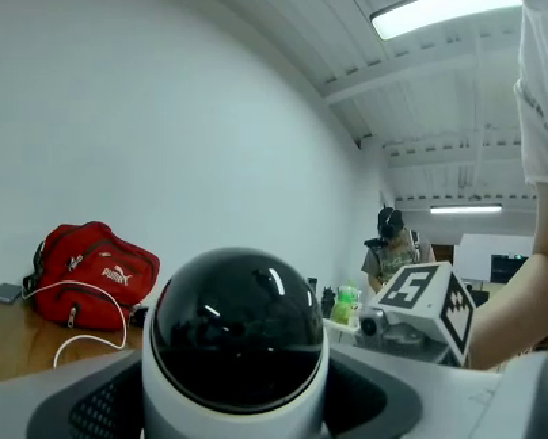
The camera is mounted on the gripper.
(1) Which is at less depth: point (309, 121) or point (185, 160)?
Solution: point (185, 160)
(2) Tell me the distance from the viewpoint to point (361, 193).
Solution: 248 cm
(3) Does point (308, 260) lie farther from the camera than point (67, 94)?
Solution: yes
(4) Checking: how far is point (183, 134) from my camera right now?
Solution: 88 cm
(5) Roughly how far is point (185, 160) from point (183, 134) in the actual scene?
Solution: 13 cm
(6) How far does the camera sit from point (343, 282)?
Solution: 206 cm
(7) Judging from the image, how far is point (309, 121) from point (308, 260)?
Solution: 117 cm
